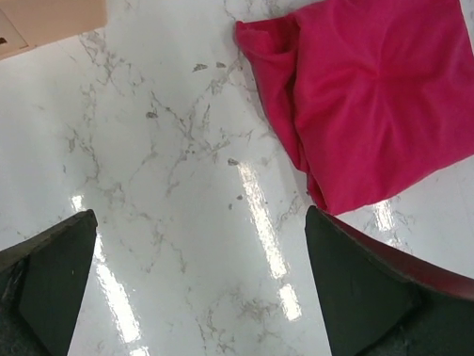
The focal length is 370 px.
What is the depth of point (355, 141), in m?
0.333
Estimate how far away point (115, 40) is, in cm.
32.1
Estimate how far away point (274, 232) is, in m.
0.353
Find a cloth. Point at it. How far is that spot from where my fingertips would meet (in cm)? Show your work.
Where the fingertips would meet: at (198, 218), depth ~ 14.9 cm
Cloth: at (378, 99), depth ~ 34.7 cm
Forward = object depth - fingertip depth = 34.7 - 14.9 = 19.8 cm
Right of the fingertips ~ 16.8 cm
Down from the fingertips ~ -8.7 cm
Total distance = sqrt(forward**2 + right**2 + down**2) = sqrt(19.8**2 + 16.8**2 + (-8.7)**2) = 27.4 cm
